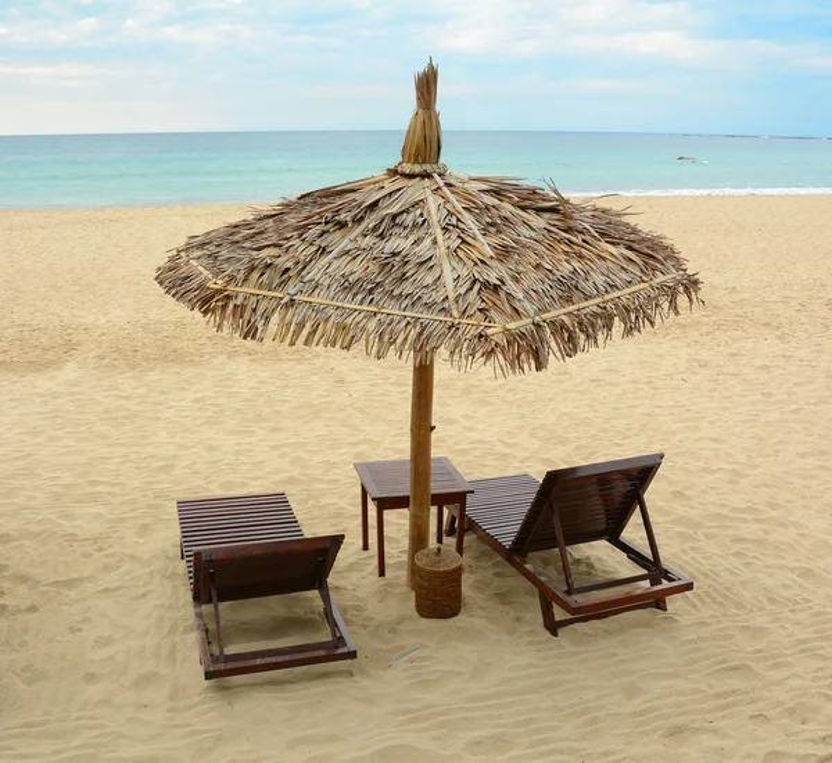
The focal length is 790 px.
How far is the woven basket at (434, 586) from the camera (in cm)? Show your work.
Endpoints: (438, 545), (438, 619)
Actual size ≈ 37.9 cm
Apparent size = 619 − 545 = 74 px
Depth = focal length × actual size / apparent size = 790 × 37.9 / 74 = 404.6 cm
